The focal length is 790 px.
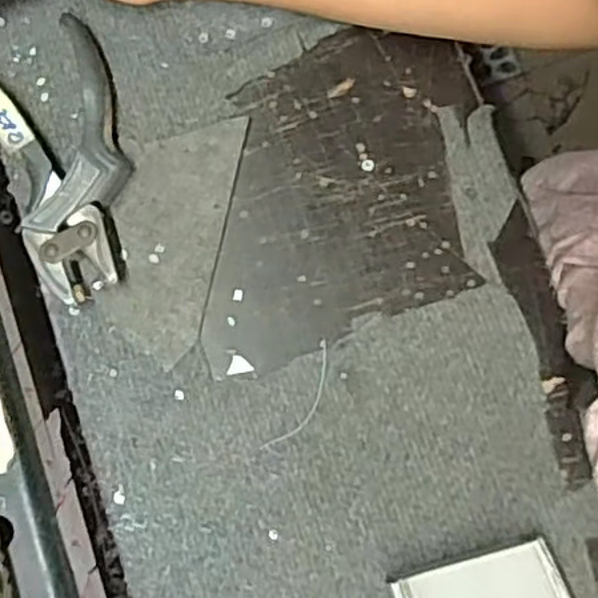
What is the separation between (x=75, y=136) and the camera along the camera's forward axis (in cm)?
47.1

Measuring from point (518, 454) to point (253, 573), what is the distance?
0.523 feet

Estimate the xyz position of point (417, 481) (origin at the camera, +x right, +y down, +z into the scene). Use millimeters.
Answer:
(62, 98, 464)

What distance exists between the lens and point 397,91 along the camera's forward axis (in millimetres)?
486

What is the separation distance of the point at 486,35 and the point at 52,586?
365mm

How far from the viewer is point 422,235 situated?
0.478 meters

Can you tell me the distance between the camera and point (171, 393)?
46.0 centimetres

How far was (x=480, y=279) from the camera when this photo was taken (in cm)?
47.5

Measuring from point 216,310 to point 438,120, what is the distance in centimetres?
17.6

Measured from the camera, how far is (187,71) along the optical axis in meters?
0.477

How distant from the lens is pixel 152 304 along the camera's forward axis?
0.461 metres

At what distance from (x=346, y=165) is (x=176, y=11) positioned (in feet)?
0.481

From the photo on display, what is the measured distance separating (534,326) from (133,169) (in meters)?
0.249

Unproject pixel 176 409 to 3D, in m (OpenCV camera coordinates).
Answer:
(-0.073, 0.062, 0.459)

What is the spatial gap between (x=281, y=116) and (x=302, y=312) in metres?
0.121

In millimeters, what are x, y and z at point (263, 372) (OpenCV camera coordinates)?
(-23, 40, 465)

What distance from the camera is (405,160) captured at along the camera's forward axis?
0.482 m

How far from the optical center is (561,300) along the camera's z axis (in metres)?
0.472
